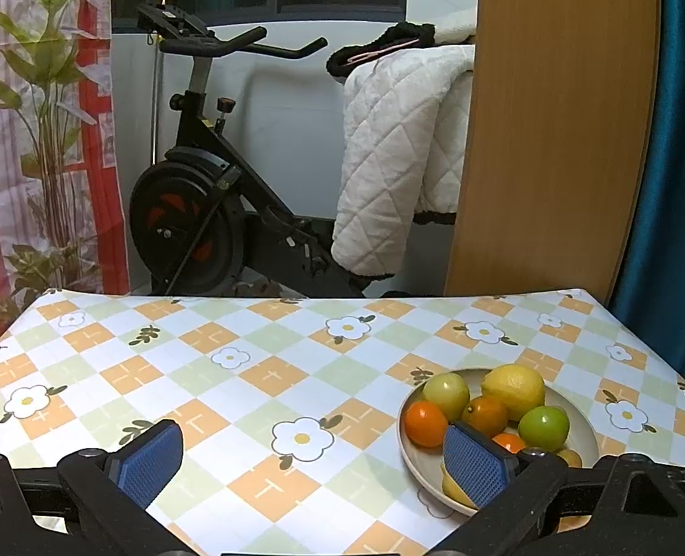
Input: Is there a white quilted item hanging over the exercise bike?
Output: Yes, there is.
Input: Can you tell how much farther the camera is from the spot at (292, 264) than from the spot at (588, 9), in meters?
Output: 0.735 m
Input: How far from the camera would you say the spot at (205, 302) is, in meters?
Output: 0.623 m
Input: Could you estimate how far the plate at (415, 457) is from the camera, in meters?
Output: 0.376 m
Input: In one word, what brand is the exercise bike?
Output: Unknown
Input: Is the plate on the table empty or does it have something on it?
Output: It is filled with several pieces of fruit.
